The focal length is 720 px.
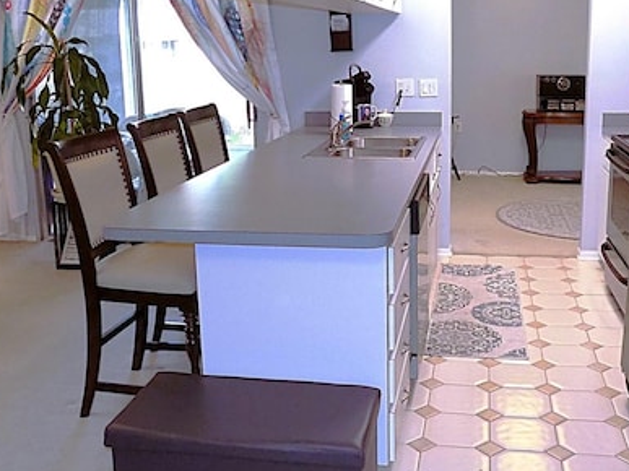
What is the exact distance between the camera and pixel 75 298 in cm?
413

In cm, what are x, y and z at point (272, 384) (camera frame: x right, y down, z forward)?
(-12, 42, 209)

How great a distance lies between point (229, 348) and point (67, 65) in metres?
2.88

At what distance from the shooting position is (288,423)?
6.23 feet

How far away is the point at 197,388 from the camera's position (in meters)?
2.09

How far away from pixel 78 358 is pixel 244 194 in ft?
4.55

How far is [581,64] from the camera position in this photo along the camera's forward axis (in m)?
6.70

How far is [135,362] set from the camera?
318cm

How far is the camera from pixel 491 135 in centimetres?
707

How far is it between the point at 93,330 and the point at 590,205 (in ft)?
10.0

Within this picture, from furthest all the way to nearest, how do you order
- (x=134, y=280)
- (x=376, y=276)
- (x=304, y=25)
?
(x=304, y=25)
(x=134, y=280)
(x=376, y=276)

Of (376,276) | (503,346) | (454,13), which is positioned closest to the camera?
(376,276)

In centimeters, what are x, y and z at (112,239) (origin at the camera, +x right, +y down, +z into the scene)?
(-56, 1, 208)

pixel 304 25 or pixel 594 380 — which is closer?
pixel 594 380

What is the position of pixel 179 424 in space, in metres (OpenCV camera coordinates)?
(-0.34, 0.49, 1.92)

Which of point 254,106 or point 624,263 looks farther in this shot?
point 254,106

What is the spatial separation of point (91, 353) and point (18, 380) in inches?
23.6

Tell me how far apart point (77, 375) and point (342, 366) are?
152 cm

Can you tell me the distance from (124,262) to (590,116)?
287 centimetres

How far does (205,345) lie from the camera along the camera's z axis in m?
2.22

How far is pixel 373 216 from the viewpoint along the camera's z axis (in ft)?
6.78

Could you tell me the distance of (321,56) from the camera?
440 cm
